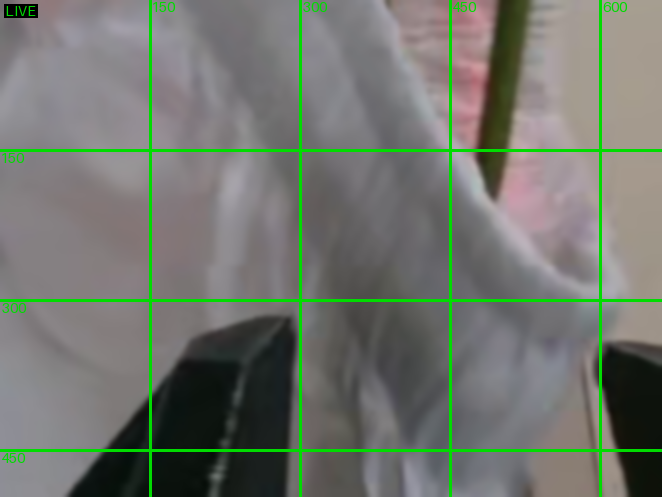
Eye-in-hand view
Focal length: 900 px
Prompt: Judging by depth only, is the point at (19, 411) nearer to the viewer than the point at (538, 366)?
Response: No

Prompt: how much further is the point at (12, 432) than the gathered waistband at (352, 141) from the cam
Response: 9.4cm

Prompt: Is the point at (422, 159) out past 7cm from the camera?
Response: Yes

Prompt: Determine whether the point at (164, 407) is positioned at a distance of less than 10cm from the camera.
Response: Yes

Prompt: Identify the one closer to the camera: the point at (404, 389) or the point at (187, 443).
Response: The point at (187, 443)

